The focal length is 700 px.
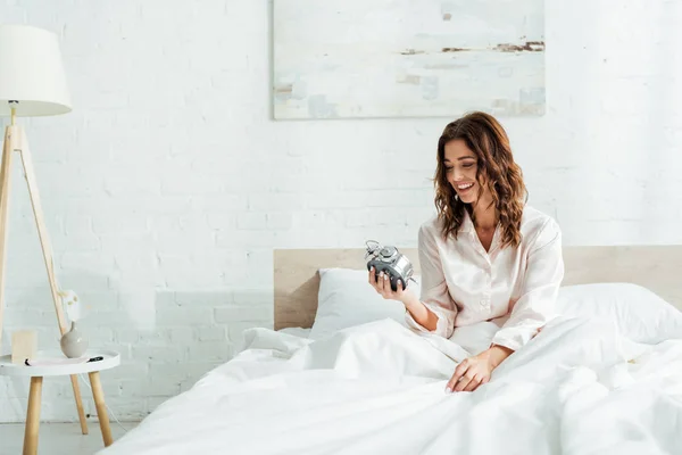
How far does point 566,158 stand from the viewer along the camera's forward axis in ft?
9.30

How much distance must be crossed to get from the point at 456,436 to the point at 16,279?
7.96 ft

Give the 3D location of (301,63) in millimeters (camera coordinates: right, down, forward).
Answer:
(-160, -671, 2873)

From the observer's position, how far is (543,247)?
191cm

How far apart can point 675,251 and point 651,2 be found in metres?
1.01

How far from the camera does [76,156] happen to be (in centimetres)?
293

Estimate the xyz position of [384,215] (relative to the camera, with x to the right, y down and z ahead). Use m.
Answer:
(0.18, -0.05, 2.86)

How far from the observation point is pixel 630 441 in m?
0.95

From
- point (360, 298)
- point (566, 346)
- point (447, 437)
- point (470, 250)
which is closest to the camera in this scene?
point (447, 437)

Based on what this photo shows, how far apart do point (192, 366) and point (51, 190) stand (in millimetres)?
939

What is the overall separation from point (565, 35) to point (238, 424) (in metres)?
2.31

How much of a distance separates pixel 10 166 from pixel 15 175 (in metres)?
0.45

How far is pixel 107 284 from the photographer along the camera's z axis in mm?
2918

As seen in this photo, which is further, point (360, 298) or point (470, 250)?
point (360, 298)

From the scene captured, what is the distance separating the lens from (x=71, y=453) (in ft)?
8.30

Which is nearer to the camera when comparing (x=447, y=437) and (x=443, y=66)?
(x=447, y=437)

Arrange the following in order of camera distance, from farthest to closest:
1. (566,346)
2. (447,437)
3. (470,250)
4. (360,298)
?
(360,298)
(470,250)
(566,346)
(447,437)

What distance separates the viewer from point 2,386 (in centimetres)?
296

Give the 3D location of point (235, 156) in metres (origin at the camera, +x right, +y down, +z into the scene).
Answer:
(-0.43, -0.29, 2.90)

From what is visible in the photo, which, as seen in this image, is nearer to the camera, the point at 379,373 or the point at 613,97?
the point at 379,373

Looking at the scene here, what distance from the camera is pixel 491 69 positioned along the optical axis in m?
2.83

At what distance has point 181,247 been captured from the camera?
291cm

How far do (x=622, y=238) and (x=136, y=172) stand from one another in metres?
2.00
